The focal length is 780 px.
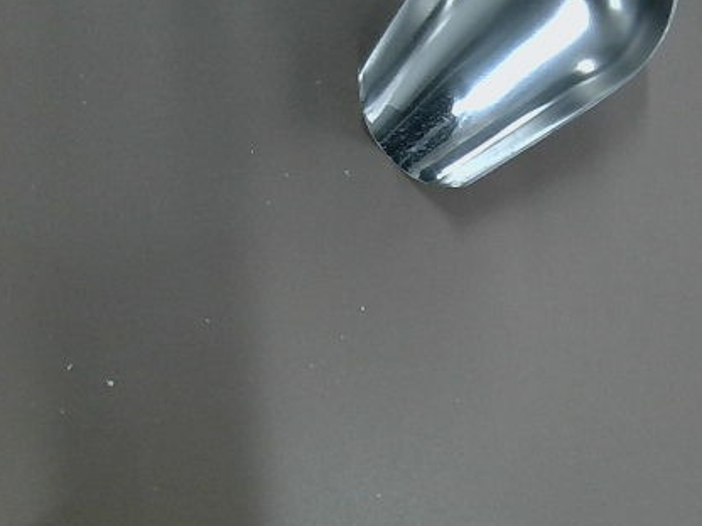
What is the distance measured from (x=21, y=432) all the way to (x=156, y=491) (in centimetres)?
6.6

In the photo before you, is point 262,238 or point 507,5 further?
point 262,238

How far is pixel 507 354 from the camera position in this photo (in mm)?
360

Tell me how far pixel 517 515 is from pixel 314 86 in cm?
22.1

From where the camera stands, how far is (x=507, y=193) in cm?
36.1

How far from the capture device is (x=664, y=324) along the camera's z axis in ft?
1.174

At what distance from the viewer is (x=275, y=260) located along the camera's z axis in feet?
1.196

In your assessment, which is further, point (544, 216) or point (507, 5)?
point (544, 216)

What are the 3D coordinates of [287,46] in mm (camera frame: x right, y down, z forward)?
(-29, -100, 365)

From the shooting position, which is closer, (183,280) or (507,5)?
(507,5)

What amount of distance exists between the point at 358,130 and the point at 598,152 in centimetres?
11.3

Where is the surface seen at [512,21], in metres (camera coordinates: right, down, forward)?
(0.071, -0.106, 0.339)

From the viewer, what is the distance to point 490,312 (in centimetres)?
36.1

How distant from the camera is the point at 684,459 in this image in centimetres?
35.7

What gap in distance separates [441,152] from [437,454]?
0.140m

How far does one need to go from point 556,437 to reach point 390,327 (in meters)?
0.094

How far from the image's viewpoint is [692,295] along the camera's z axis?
35.7cm

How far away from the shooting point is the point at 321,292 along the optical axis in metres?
0.364

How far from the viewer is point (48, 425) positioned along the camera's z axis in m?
0.368

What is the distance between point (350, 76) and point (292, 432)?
16.7 cm

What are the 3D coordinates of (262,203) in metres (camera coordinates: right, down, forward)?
(-0.040, -0.028, 0.365)
